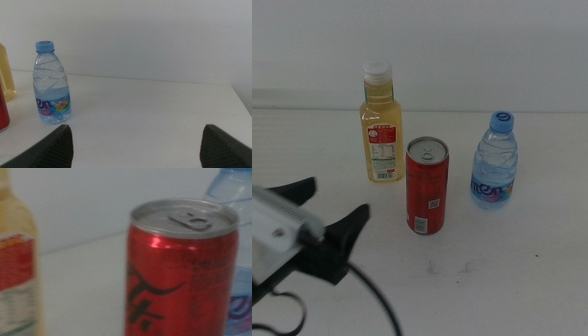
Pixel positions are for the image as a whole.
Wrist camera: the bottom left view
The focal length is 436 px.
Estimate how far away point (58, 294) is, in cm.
45.4
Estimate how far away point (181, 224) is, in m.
0.208
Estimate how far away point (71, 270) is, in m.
0.499
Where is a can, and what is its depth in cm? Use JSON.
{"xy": [178, 322], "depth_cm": 21.5}
